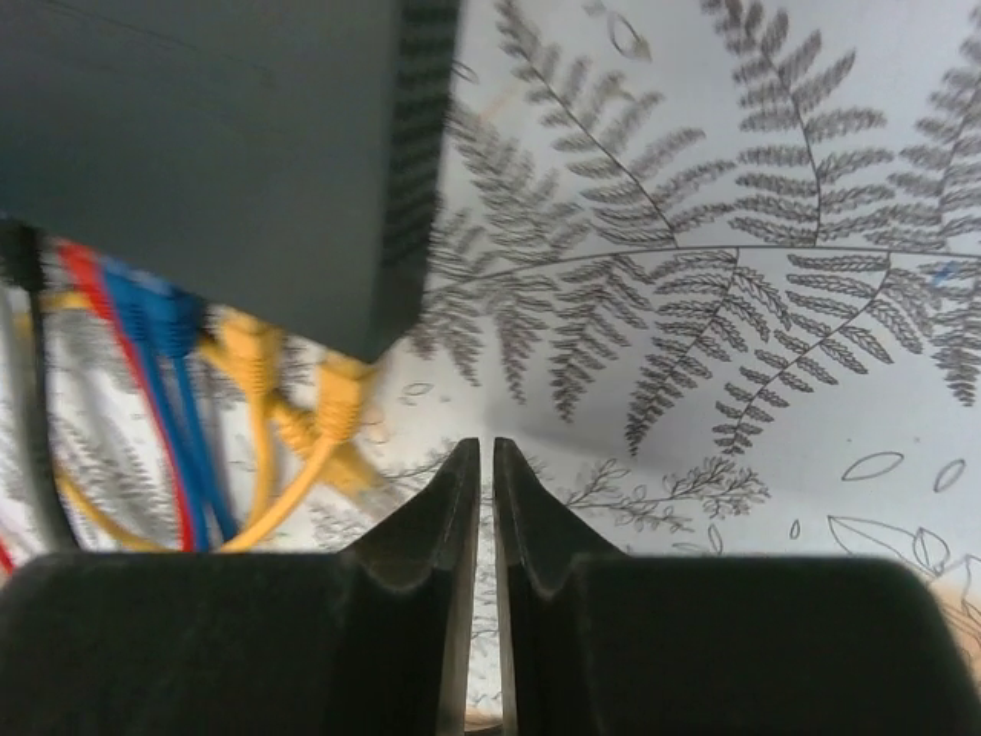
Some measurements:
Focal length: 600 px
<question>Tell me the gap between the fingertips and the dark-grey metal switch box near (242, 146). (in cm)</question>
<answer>~8.6 cm.</answer>
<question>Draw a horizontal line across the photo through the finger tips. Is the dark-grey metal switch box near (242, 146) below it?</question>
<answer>No.</answer>
